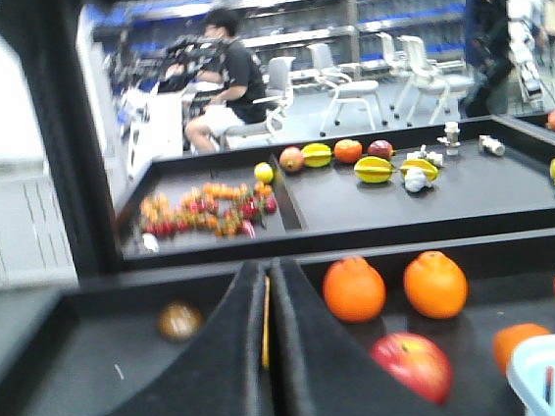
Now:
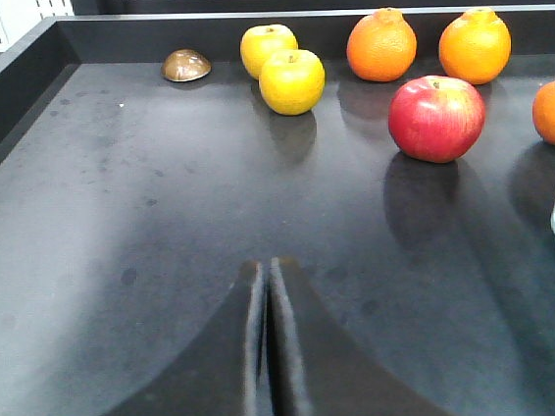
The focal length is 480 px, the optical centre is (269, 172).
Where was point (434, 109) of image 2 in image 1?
[406, 374]
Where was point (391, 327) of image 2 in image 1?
out of view
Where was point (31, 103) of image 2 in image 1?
[35, 379]
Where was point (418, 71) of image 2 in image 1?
[390, 304]
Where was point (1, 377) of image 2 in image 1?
out of view
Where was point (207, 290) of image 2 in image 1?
out of view
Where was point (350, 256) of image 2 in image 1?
out of view
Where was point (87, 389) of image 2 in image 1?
out of view
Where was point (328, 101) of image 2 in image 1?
hidden
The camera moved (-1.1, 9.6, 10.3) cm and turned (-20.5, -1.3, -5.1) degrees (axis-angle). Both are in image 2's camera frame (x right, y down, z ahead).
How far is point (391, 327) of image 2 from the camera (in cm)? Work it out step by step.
In image 1: out of view, so can't triangulate
Depth by eye ≈ 35.5 cm
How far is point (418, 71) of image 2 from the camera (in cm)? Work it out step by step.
In image 1: (390, 304)
Lens distortion: small
With the camera's turn undone = (390, 304) rotated by (20.5, 1.3, 5.1) degrees = (393, 140)
Shift in y = 140 − 71 = 69 px
Pixels from centre = 140 − 172 = -32 px
Depth = (focal length × move down − pixels from centre × move ahead) ÷ shift = (480 × 9.6 − (-32) × 10.3) ÷ 69 = (4608 − (-329.6)) ÷ 69 = 4937.6 ÷ 69 = 71.6 cm
